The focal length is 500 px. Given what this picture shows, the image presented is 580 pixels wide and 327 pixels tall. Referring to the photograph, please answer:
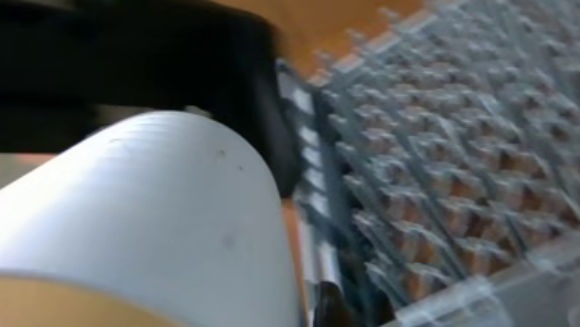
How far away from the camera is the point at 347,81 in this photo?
0.732 metres

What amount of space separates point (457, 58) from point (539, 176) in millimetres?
231

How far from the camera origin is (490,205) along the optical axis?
46.9 centimetres

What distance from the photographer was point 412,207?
0.520 m

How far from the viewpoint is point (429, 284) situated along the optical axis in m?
0.454

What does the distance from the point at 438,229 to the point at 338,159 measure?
0.172 m

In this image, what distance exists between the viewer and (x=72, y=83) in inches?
7.04

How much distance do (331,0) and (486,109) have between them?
1.354ft

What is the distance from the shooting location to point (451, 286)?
1.449 ft

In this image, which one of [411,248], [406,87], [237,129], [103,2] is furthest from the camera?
[406,87]

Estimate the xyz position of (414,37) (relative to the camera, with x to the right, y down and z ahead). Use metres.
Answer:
(0.183, -0.185, 0.716)

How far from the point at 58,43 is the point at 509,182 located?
42.2 cm

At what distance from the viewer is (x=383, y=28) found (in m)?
0.836

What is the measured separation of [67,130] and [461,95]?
49.6cm

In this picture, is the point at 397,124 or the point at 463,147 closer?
the point at 463,147

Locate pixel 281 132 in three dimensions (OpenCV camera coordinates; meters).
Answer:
(-0.003, -0.011, 0.173)

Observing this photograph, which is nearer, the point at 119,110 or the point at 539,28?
the point at 119,110

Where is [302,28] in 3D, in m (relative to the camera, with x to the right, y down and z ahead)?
(0.024, -0.245, 0.889)

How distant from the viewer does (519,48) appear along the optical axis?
57.5 cm

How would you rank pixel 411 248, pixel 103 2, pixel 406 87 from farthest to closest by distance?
pixel 406 87 > pixel 411 248 > pixel 103 2

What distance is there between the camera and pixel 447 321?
1.120 feet

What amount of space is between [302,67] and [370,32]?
139 mm

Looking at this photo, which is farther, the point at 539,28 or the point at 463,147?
the point at 539,28
